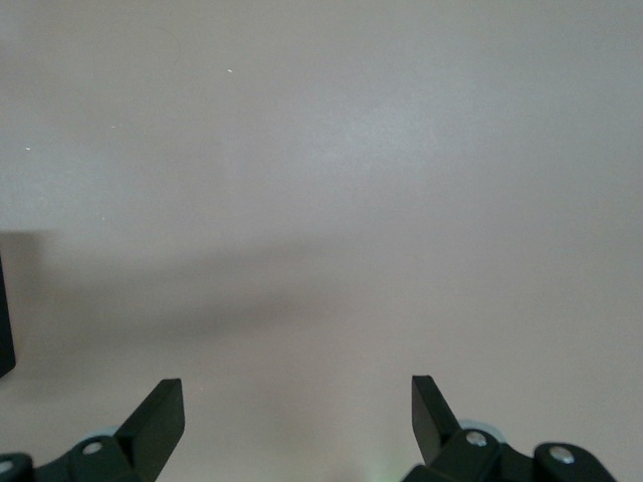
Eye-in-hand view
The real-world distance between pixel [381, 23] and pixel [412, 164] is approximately 21.1 centimetres.
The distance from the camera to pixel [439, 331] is 63.8 centimetres.
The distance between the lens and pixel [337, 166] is 59.9 centimetres.
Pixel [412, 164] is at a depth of 59.8 centimetres.
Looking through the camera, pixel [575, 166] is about 59.8 centimetres away.
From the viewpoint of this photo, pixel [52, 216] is 60.8 centimetres away.
